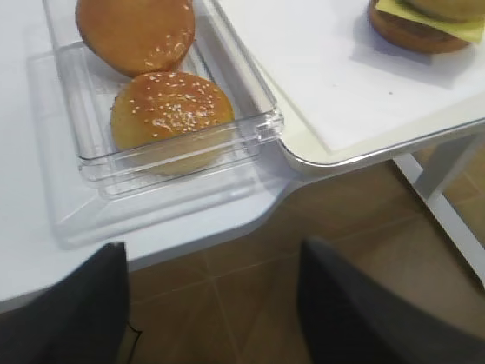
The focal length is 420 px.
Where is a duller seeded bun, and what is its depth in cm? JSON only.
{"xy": [142, 36], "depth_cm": 34.8}
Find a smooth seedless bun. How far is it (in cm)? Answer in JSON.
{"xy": [407, 34], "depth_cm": 36.1}
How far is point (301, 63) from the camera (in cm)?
37.4
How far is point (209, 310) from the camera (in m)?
1.04
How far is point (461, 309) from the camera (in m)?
1.04
